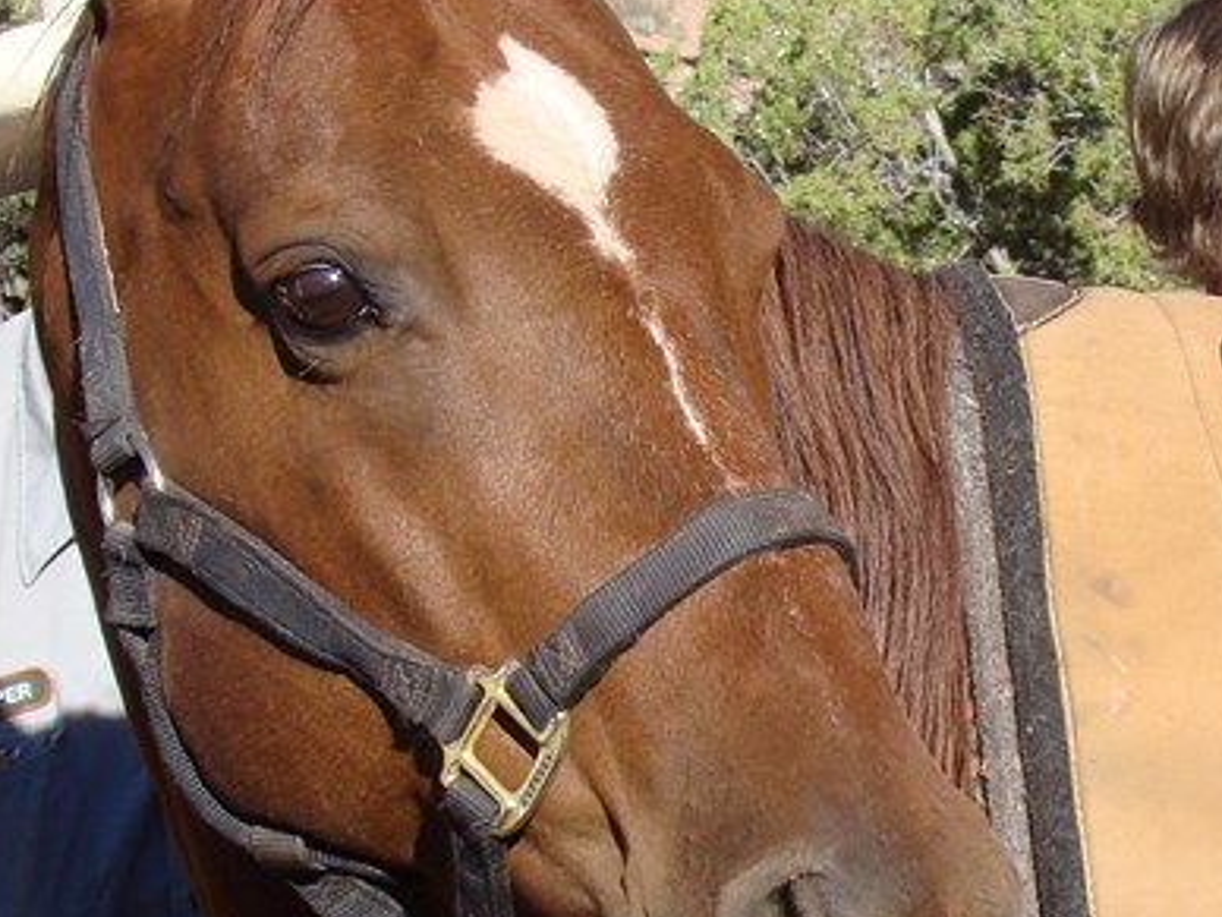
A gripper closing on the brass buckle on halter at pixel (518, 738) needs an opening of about 0.05 m.
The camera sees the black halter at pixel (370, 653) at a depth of 1.24 m.
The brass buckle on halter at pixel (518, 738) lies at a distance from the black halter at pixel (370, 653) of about 0.07 m.
